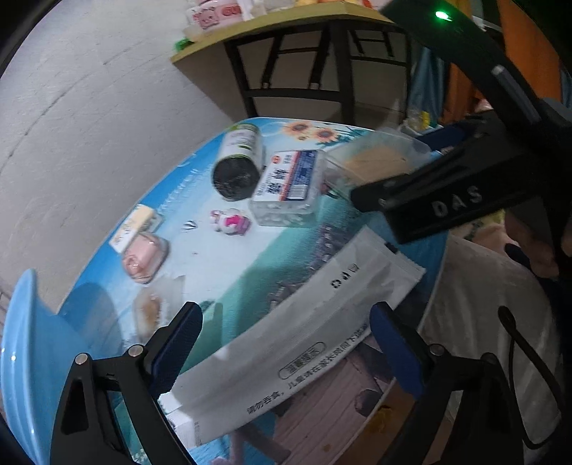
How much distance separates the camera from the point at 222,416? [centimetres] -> 9.7 cm
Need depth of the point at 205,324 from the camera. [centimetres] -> 14.1 cm
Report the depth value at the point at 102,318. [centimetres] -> 16.4 cm
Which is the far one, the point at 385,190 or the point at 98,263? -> the point at 98,263
